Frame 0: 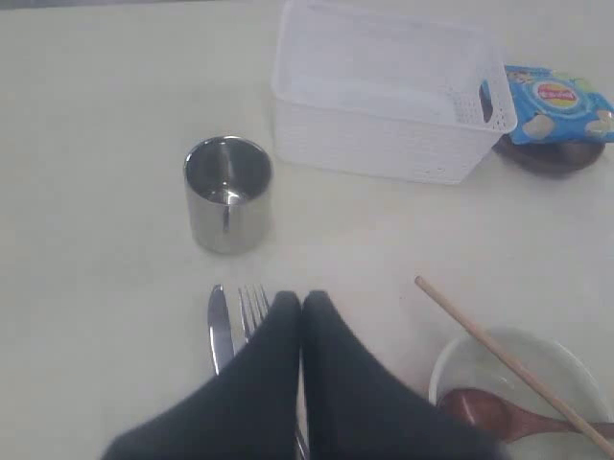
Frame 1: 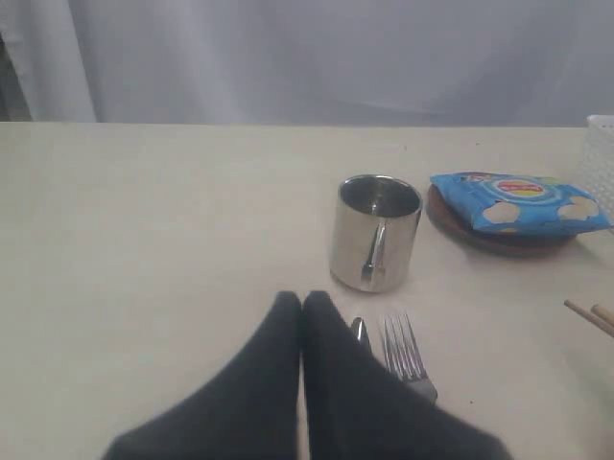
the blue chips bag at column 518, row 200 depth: 43 cm
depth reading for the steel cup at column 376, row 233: 35 cm
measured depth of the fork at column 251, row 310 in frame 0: 37 cm
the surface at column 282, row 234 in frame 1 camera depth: 45 cm
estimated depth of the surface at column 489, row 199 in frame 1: 44 cm
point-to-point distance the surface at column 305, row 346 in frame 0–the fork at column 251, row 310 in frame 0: 29 cm
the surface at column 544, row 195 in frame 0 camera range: 49 cm
